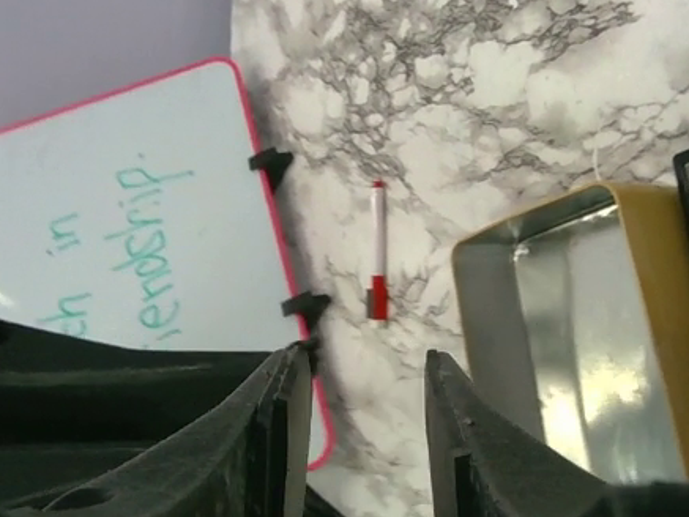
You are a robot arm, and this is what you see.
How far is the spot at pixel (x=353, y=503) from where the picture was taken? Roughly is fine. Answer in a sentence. From the lens, the spot at pixel (x=353, y=503) is about 57 cm away.
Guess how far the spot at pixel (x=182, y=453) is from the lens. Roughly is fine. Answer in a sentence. From the lens, the spot at pixel (x=182, y=453) is about 9 cm away.
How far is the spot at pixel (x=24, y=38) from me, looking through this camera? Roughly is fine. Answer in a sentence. The distance from the camera to the spot at pixel (x=24, y=38) is 74 cm.
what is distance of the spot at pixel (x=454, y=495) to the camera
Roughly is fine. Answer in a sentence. Measured from the camera, the spot at pixel (x=454, y=495) is 8 cm away.
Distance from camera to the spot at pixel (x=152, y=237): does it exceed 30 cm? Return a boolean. True
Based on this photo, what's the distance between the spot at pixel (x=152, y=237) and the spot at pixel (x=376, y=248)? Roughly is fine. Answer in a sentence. A straight line from the spot at pixel (x=152, y=237) to the spot at pixel (x=376, y=248) would be 24 cm long.
